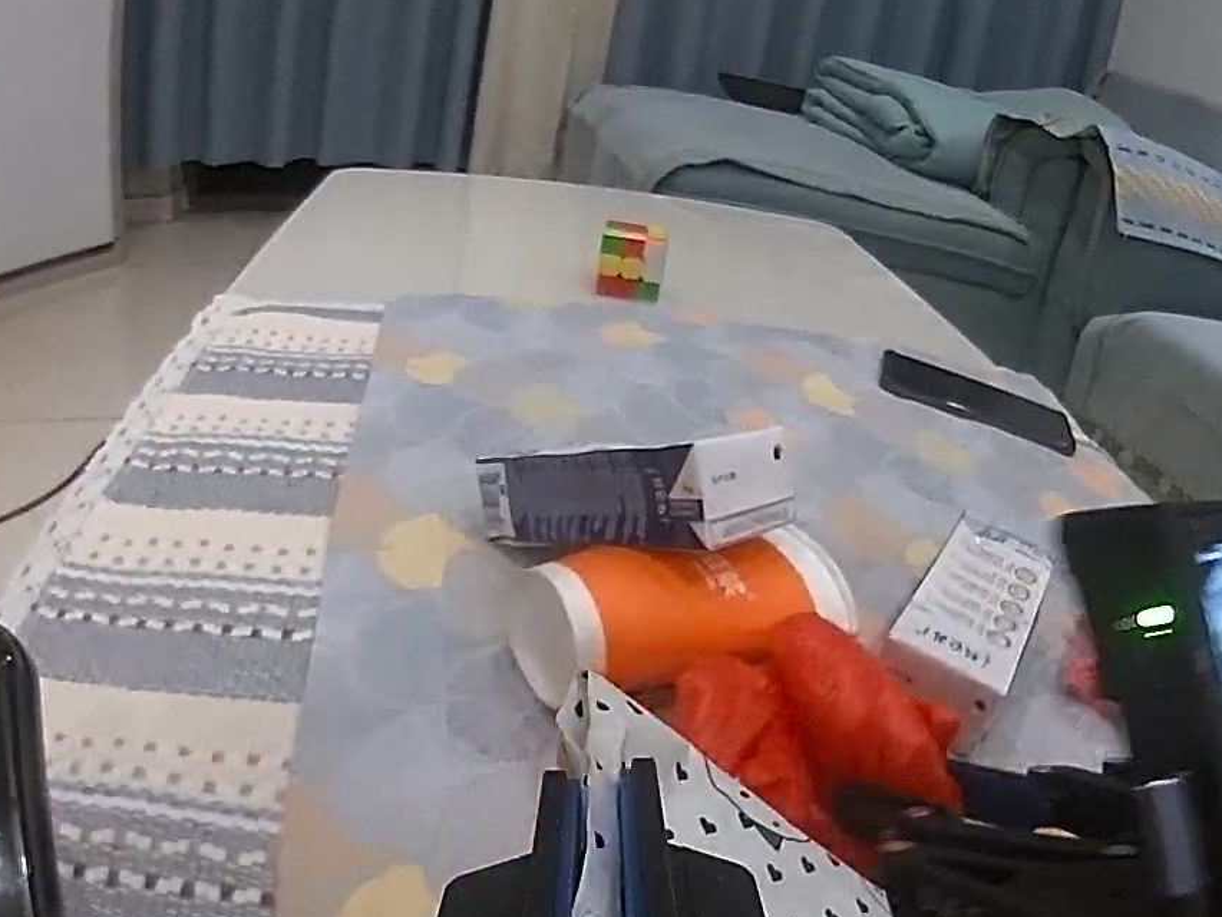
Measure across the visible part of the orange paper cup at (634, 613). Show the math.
Real span ≈ 13.1 cm
Edges: (511, 640), (839, 571)
Span in pixels = √((839 − 511)² + (640 − 571)²) = 335 px
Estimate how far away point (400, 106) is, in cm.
194.5
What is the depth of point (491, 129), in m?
2.020
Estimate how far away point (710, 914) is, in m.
0.088
